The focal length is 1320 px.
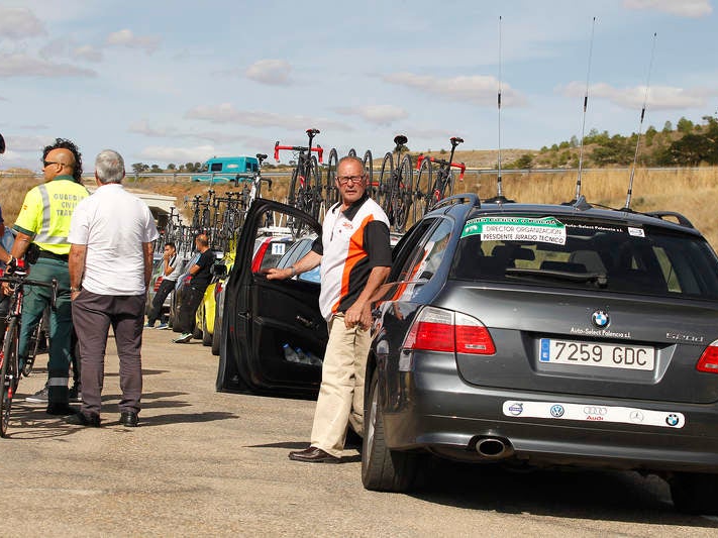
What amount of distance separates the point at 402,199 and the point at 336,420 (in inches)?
494

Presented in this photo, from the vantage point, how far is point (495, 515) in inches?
268

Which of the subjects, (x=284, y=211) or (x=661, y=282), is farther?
(x=284, y=211)

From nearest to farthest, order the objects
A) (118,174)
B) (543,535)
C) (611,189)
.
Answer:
(543,535) < (118,174) < (611,189)

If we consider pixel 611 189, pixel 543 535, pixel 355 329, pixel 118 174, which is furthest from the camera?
pixel 611 189

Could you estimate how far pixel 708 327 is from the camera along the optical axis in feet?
21.6

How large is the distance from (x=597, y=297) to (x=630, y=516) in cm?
133

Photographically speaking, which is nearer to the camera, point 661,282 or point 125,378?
point 661,282

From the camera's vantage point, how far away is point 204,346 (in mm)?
21644

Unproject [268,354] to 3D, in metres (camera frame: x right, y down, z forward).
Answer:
(-0.68, 0.64, 9.89)

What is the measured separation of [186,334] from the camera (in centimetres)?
2292

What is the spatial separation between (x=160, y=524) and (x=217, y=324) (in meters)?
12.9

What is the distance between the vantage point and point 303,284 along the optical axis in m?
10.2

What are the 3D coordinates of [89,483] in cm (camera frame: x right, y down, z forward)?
(-144, 115, 705)

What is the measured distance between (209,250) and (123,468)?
15.1 meters

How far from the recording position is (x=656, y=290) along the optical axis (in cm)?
677

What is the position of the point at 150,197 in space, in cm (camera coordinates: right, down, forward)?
(-1236, -426, 7855)

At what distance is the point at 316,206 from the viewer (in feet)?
77.8

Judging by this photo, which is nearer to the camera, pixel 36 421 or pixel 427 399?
pixel 427 399

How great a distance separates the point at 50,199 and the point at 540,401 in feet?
17.3

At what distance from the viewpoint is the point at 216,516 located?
623 cm

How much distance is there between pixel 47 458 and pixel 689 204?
125 feet

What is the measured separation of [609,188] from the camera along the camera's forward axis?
158 feet
